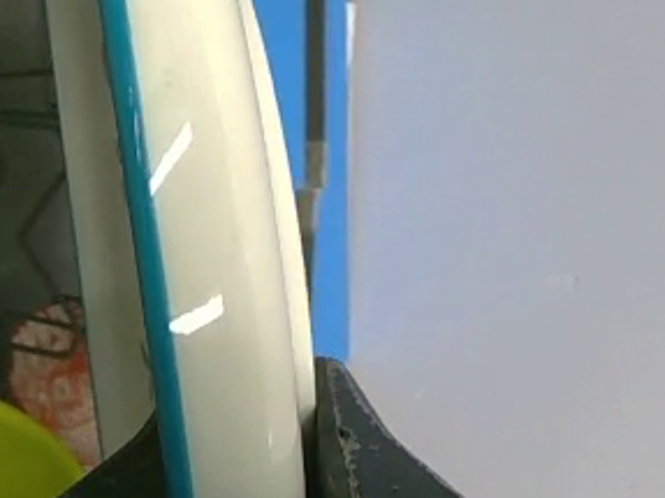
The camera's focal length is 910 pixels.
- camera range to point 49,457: 0.317 m
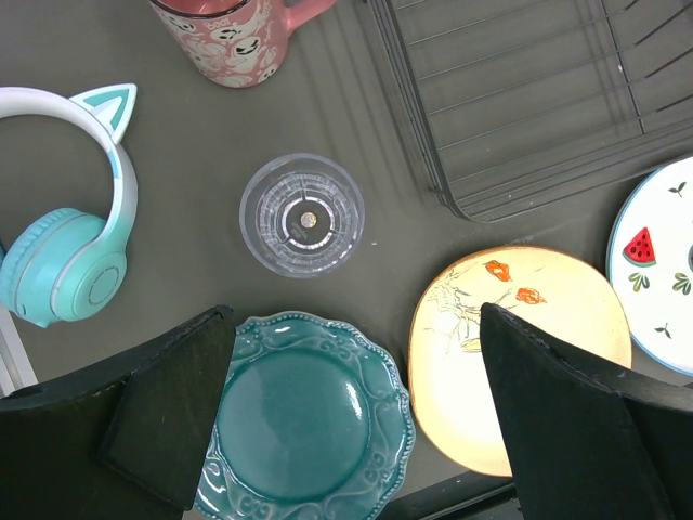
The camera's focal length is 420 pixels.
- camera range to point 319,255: 0.362 m
